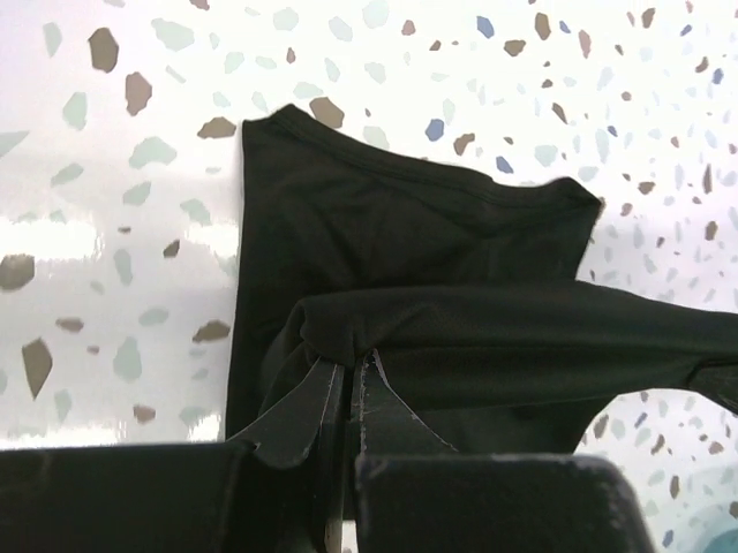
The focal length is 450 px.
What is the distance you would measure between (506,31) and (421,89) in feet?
0.27

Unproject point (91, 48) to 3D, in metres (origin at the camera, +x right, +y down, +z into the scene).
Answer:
(-0.135, -0.110, 0.211)

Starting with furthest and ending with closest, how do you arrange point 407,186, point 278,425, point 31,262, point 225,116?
point 407,186 > point 225,116 > point 31,262 > point 278,425

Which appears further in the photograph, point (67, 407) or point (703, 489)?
point (703, 489)

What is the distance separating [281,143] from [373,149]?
0.05 metres

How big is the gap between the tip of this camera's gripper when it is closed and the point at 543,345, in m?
0.07

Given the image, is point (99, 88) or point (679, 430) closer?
point (99, 88)

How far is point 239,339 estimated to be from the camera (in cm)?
24.1

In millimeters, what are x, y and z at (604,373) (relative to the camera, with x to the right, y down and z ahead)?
(93, 38, 183)

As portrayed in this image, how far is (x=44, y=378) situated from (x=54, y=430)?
2.6cm

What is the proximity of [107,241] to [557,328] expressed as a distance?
0.684ft

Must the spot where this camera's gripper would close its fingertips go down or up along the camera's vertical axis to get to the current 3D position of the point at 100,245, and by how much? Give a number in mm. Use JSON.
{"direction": "up", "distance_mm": 41}

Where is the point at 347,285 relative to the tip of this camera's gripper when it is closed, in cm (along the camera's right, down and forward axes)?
(-0.9, -2.2, 11.3)

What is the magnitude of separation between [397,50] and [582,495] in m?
0.29

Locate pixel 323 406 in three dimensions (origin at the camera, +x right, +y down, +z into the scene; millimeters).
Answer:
(-11, 26, 92)

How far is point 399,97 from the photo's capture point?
0.27 meters

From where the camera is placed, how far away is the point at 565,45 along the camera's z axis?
0.32m

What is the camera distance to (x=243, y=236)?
24.0 cm

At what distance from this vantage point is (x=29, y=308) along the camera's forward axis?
0.677 ft

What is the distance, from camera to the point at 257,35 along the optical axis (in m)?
0.24

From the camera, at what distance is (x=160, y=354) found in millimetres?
229

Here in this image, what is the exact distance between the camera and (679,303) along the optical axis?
0.38m

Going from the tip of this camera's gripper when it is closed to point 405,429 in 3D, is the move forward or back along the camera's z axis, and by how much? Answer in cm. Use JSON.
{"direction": "back", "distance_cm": 6.8}

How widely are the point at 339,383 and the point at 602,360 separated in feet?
0.40

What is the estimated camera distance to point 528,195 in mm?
313

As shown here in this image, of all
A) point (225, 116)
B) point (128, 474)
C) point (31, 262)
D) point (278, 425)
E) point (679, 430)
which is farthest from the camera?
point (679, 430)

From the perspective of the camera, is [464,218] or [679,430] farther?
[679,430]
